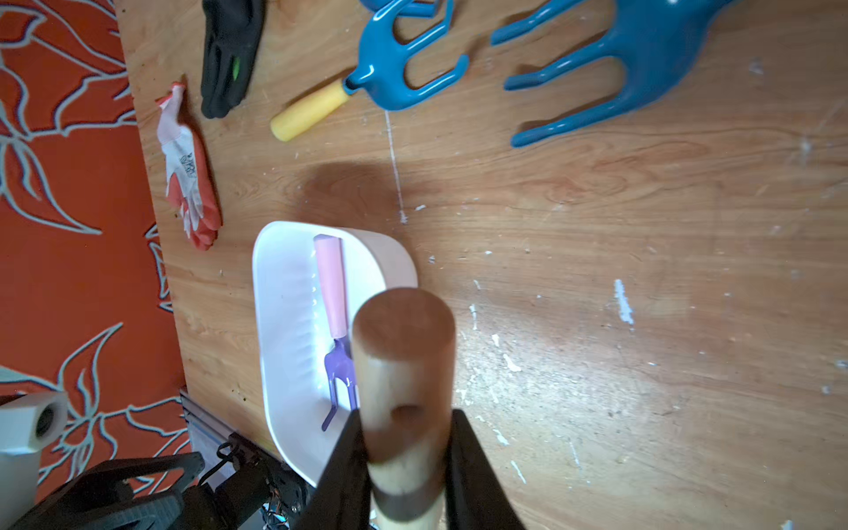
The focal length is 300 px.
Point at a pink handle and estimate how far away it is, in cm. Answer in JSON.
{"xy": [328, 245], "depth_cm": 29.6}
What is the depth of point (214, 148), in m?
0.415
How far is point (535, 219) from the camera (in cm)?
21.0
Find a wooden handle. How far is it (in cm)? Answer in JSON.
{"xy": [407, 416], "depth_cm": 6.2}
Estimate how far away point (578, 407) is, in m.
0.214
